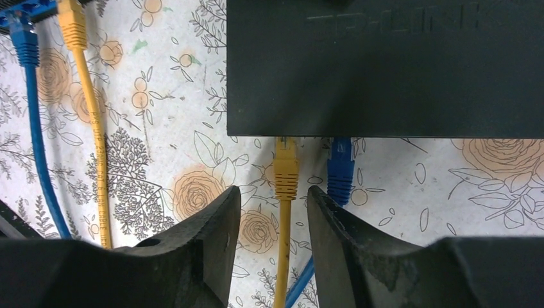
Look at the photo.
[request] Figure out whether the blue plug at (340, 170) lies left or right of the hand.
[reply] Right.
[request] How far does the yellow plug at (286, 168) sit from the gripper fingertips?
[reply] 16 millimetres.
